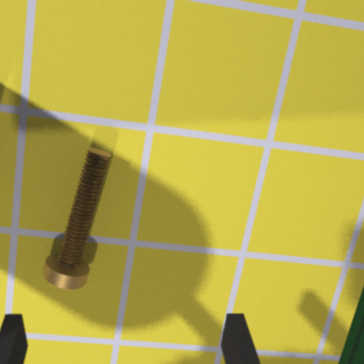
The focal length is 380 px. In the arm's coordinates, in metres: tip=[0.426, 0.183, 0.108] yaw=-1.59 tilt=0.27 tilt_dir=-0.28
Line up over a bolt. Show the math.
Bolt: pixel (78, 227)
Spot straight below the gripper: (111, 218)
Gap right in the picture ≈ -0.013 m
Gap up in the picture ≈ 0.002 m
Picture right, in the arm's axes = (cos(yaw), sin(yaw)) = (cos(-1.59), sin(-1.59)) = (-0.019, -1.000)
Picture up, in the arm's axes = (-sin(yaw), cos(yaw)) = (1.000, -0.019)
Move = gap right · picture right + gap up · picture up = -0.013 · (-0.019, -1.000) + 0.002 · (1.000, -0.019) = (0.002, 0.013) m
Goal = tip + move = (0.426, 0.183) + (0.002, 0.013) = (0.428, 0.196) m
Length of the move = √(0.002² + 0.013²) = 0.013 m
Lined up before the move (within 0.02 m)? 0.013 < 0.02, so yes
